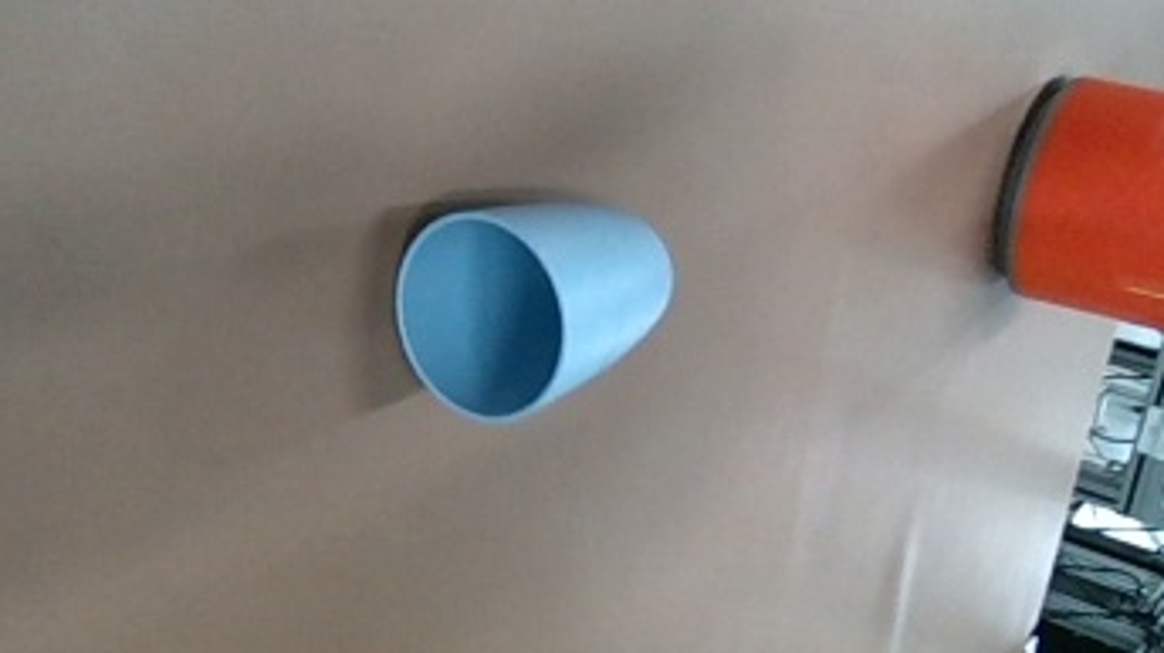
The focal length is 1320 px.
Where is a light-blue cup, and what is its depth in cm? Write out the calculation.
Pixel: (519, 299)
Opposite edges: (397, 312), (661, 312)
Span in pixels = 661 - 397 = 264 px
True span: about 10.7 cm
Depth = focal length * true span / span in pixels = 1320 * 10.7 / 264 = 53.5 cm
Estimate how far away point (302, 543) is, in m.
0.500
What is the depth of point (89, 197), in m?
0.380
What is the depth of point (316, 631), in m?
0.523
